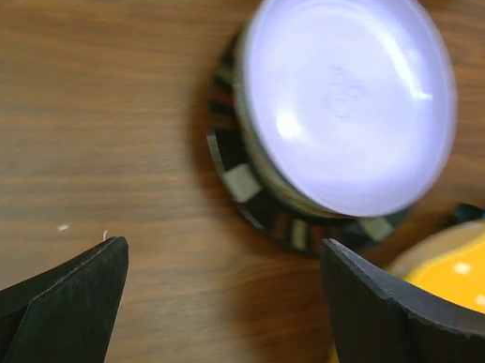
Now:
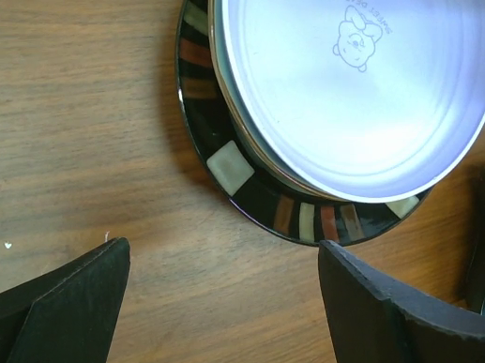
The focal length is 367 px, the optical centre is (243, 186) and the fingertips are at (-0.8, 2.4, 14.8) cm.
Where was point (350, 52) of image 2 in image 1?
[338, 106]
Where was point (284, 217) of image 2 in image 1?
[281, 227]
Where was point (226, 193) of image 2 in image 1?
[237, 203]
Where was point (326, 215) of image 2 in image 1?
[315, 230]
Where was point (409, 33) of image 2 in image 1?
[381, 94]
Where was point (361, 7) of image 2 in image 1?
[345, 75]
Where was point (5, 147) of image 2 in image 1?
[70, 153]
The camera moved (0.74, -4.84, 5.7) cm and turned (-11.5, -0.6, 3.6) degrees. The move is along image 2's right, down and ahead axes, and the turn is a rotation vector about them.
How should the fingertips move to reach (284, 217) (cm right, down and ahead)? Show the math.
Same point in image 1: (281, 227)
Lens distortion: small
Without the rotation = (281, 227) rotated by (11.5, 0.6, -3.6) degrees = (285, 151)
Parallax in y = 151 - 217 = -66 px
Pixels from centre = 151 - 186 = -35 px
Depth = (focal length · move down - pixels from centre · move ahead) / parallax = (367 · (-4.84) - (-35) · 5.7) / (-66) = (-1776.28 - (-199.5)) / (-66) = -1576.78 / (-66) = 23.9 cm
Right of the camera = (x - centre x) · depth / focal length = (284 - 243) · 23.9 / 367 = 2.7 cm
Down from the camera = (y - centre y) · depth / focal length = (217 - 186) · 23.9 / 367 = 2.0 cm
From the fingertips = (right, down, depth) - fingertips = (2.7, 2.0, 23.9) - (-0.8, 2.4, 14.8) = (3.5, -0.4, 9.1) cm
If I closed now, would that point be between the fingertips? no
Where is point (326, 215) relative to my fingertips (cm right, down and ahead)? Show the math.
Same point in image 1: (315, 230)
Lens distortion: small
Without the rotation = (315, 230) rotated by (11.5, 0.6, -3.6) degrees = (319, 151)
Parallax in y = 151 - 215 = -64 px
Pixels from centre = 151 - 186 = -35 px
Depth = (focal length · move down - pixels from centre · move ahead) / parallax = (367 · (-4.84) - (-35) · 5.7) / (-64) = (-1776.28 - (-199.5)) / (-64) = -1576.78 / (-64) = 24.6 cm
Right of the camera = (x - centre x) · depth / focal length = (326 - 243) · 24.6 / 367 = 5.6 cm
Down from the camera = (y - centre y) · depth / focal length = (215 - 186) · 24.6 / 367 = 1.9 cm
From the fingertips = (right, down, depth) - fingertips = (5.6, 1.9, 24.6) - (-0.8, 2.4, 14.8) = (6.4, -0.5, 9.8) cm
If I closed now, would that point be between the fingertips? no
